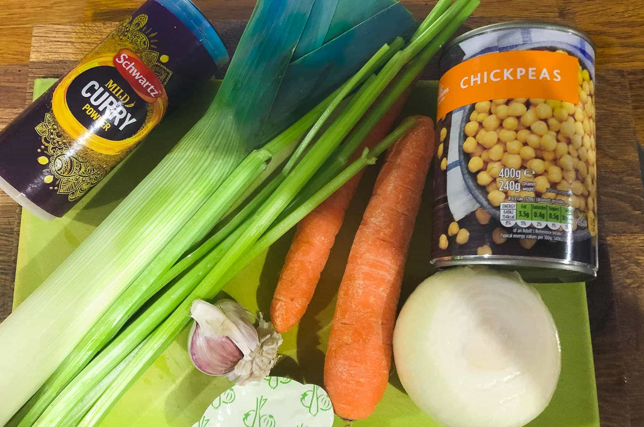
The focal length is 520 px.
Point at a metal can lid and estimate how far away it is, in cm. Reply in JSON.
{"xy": [519, 25], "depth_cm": 24.2}
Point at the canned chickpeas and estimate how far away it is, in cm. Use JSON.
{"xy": [518, 153], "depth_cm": 24.2}
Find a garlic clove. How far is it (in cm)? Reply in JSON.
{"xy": [232, 342], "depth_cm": 26.7}
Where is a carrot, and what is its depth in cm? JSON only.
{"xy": [375, 279], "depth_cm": 28.5}
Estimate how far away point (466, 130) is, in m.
0.25
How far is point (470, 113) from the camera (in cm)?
25.3
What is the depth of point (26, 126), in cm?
27.3
